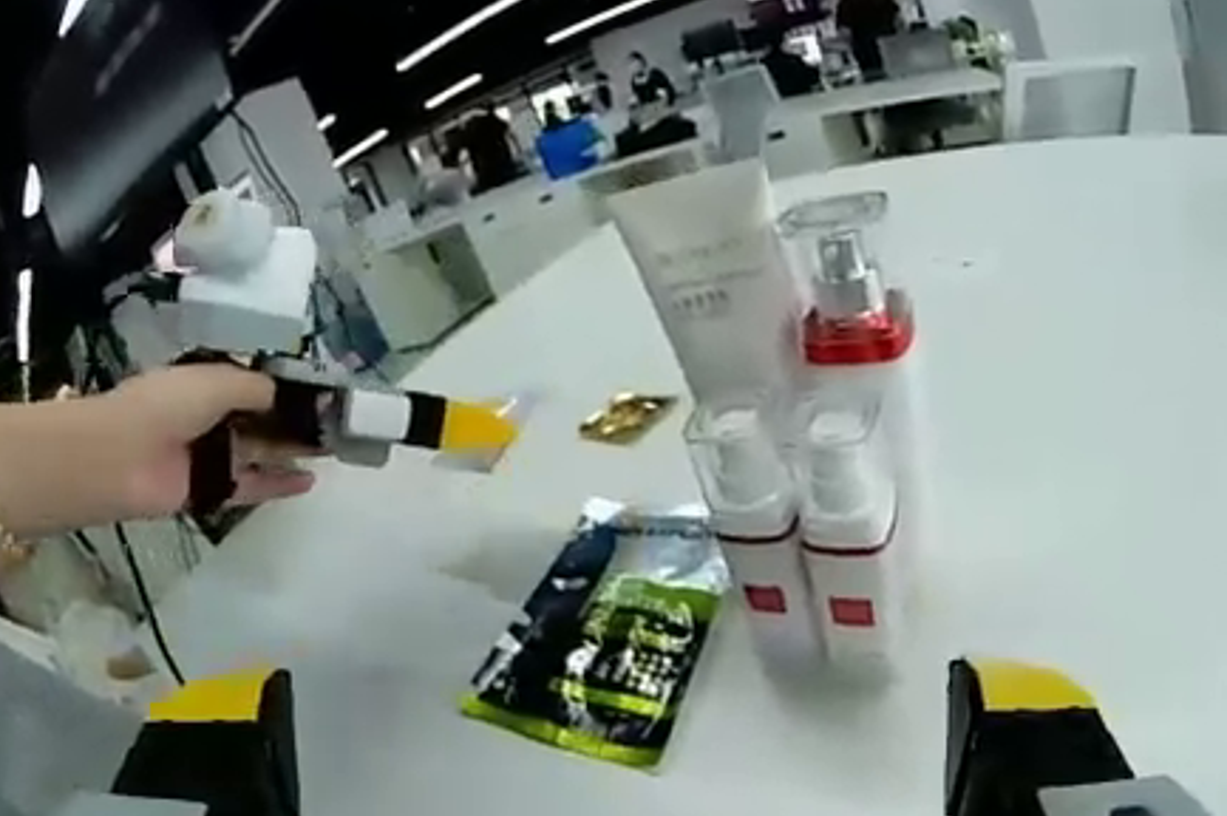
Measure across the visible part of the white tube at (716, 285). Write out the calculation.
Actual span ~ 5.2 cm
Opposite edges: (652, 302), (787, 267)
Apparent span = sqrt((787 - 652)**2 + (302 - 267)**2) = 139 px
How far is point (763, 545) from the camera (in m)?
0.189
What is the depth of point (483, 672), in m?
0.287
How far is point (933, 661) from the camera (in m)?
0.202
